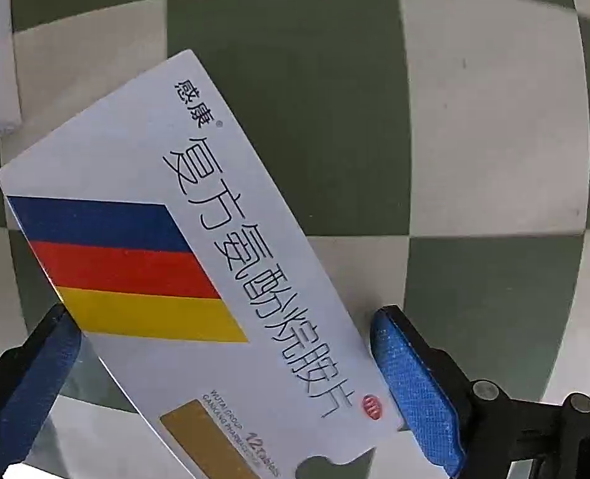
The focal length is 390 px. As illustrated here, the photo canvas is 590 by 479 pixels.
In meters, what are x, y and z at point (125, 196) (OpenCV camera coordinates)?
(-0.050, -0.012, 0.106)

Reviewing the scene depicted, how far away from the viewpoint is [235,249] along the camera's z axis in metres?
0.113

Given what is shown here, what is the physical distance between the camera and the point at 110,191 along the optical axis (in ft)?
0.344

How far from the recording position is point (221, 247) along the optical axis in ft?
0.369

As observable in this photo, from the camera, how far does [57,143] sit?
10.0cm

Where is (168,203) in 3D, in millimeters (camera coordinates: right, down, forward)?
(-37, -10, 109)

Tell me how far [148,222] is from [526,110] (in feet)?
0.465

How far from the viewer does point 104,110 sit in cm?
10.2

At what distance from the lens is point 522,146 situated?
127 millimetres

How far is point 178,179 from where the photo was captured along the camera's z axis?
10.9 centimetres

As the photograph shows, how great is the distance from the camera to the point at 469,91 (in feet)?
0.404

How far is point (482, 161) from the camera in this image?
12.9 centimetres

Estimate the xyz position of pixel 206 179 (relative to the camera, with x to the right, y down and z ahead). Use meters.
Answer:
(-0.026, -0.018, 0.110)
